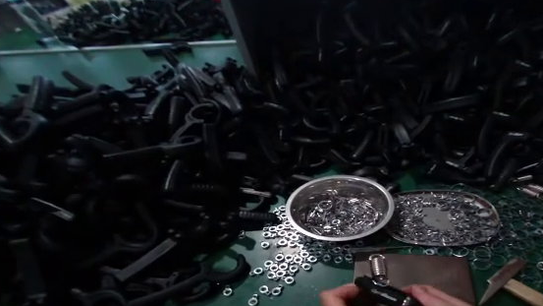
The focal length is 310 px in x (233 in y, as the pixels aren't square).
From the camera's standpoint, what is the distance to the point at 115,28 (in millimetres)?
1669

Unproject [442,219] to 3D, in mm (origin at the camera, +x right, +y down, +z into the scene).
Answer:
(262, 128, 418)

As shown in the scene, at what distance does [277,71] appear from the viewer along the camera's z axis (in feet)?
2.297

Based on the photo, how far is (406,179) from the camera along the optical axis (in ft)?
1.702

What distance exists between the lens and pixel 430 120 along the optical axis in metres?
0.518

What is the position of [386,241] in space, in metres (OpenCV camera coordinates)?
(0.168, 0.168, 0.406)

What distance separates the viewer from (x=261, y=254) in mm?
441

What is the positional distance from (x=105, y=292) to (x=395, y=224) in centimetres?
41.9

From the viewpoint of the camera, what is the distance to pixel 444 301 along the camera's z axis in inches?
8.78

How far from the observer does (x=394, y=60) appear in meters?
0.642

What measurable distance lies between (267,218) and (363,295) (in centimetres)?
27.0

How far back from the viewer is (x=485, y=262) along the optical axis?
338 millimetres

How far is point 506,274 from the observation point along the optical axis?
0.987ft

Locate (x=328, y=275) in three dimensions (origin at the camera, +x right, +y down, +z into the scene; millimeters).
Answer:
(76, 222, 380)
